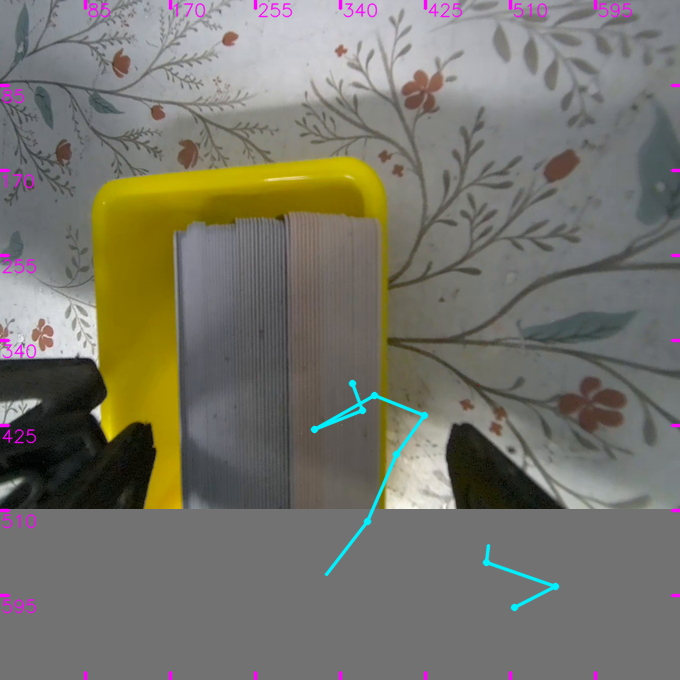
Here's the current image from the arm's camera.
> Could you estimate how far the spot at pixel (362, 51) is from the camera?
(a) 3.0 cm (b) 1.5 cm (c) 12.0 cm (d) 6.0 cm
(c)
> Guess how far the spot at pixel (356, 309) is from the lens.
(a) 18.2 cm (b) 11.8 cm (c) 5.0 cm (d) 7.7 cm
(d)
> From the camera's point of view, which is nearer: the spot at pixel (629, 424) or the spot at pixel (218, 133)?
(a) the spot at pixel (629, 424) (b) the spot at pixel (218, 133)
(a)
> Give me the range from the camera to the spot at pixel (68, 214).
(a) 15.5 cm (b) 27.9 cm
(a)
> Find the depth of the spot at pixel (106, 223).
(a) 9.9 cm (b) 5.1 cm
(a)
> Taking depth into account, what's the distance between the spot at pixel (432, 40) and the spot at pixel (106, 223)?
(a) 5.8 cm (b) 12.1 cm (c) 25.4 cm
(b)
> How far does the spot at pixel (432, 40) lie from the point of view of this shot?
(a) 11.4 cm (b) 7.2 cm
(a)
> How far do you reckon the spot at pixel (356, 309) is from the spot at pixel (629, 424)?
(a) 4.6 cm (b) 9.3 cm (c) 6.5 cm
(b)
